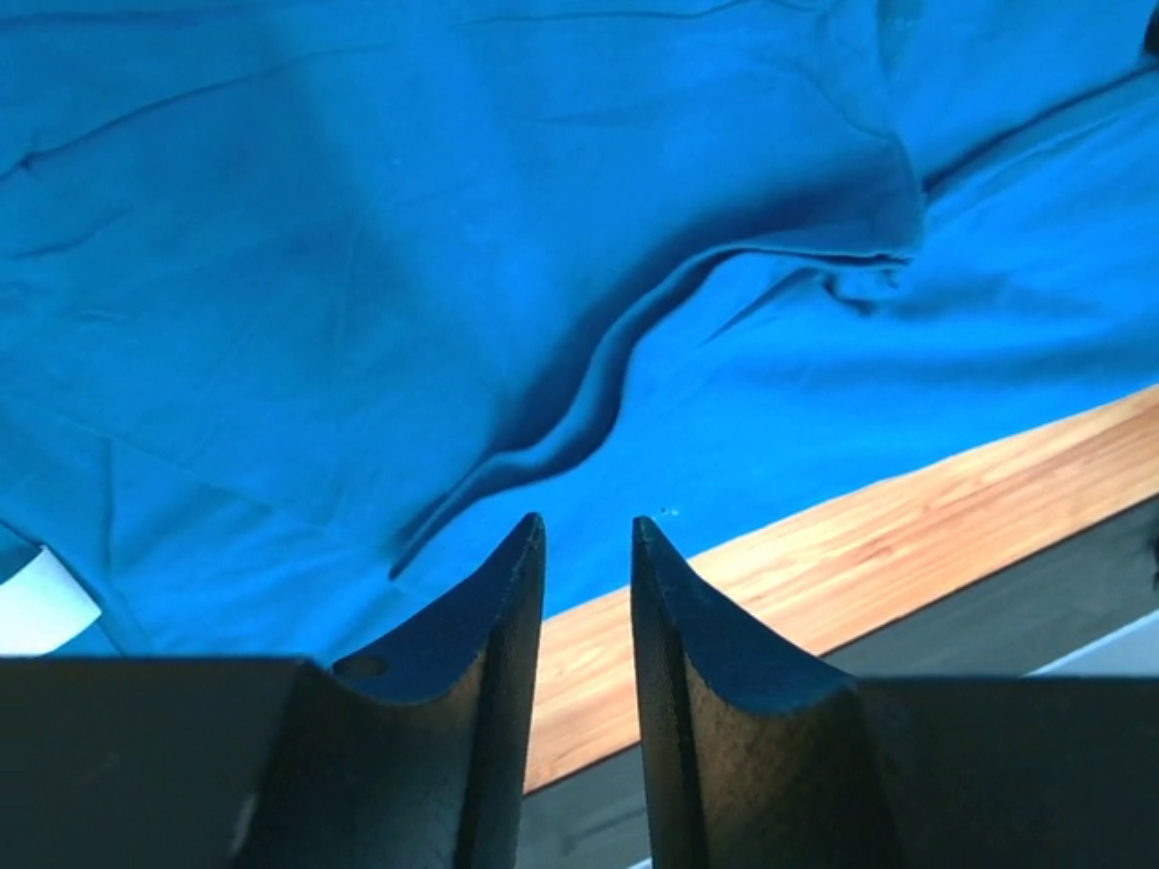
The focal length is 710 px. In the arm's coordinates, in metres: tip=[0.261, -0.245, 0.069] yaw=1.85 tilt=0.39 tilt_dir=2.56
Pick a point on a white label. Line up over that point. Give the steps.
White label: at (46, 607)
Spot straight below the gripper: (529, 407)
Error right in the picture ≈ -0.130 m
Error up in the picture ≈ -0.037 m
Picture right, in the arm's axes = (cos(yaw), sin(yaw)) = (cos(1.85), sin(1.85)) = (-0.276, 0.961)
Picture up, in the arm's axes = (-sin(yaw), cos(yaw)) = (-0.961, -0.276)
Move = error right · picture right + error up · picture up = -0.130 · (-0.276, 0.961) + (-0.037) · (-0.961, -0.276) = (0.071, -0.115) m
Goal = tip + move = (0.261, -0.245) + (0.071, -0.115) = (0.332, -0.360) m
Distance to move = √(0.071² + (-0.115)²) = 0.135 m
Lined up before the move (within 0.02 m)? 0.135 ≥ 0.02, so no
